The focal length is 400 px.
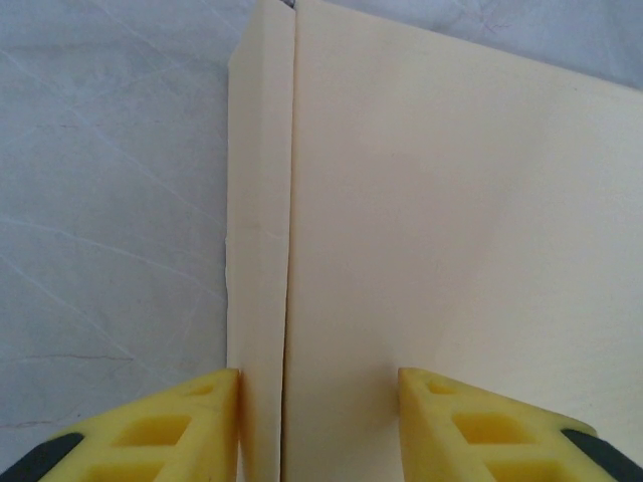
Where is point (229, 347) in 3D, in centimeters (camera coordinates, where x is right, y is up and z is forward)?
(-2.5, -3.0, 11.3)

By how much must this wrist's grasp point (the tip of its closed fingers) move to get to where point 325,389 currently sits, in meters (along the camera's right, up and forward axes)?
(0.001, 0.000, 0.003)

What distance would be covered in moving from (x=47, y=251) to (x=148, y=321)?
0.100 ft

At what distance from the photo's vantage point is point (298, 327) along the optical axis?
91 mm

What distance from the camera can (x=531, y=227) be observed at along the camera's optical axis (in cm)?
13.0

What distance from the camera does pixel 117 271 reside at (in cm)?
10.4

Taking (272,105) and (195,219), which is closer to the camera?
(272,105)

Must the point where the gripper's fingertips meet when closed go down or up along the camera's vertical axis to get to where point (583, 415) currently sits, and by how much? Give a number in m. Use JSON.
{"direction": "down", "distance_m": 0.031}

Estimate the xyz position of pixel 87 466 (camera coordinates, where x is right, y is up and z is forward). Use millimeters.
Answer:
(-33, -33, 57)

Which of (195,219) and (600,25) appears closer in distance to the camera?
(195,219)

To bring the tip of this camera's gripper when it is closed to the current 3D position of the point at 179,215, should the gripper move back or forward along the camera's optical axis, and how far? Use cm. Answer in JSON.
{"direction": "forward", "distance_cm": 1.8}

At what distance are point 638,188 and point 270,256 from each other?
0.518 ft

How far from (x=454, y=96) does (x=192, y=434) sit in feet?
0.350

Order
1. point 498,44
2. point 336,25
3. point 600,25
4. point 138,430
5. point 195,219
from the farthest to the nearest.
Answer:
point 600,25
point 498,44
point 195,219
point 336,25
point 138,430

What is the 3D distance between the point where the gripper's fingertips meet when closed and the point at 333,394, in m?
0.005

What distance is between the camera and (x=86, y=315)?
10.2 centimetres

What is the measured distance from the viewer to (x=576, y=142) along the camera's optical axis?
0.137m

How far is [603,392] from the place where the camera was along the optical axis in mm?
153

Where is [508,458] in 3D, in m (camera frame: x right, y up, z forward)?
(0.029, -0.032, 0.058)

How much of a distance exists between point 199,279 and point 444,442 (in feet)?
0.255

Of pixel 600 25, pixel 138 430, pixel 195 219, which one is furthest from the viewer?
pixel 600 25

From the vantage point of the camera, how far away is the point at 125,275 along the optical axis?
105mm

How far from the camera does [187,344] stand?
0.113 meters

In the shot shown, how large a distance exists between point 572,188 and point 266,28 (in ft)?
0.390

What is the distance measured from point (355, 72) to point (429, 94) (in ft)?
0.084

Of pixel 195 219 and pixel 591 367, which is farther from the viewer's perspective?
pixel 591 367

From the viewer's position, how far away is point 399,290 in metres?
0.105
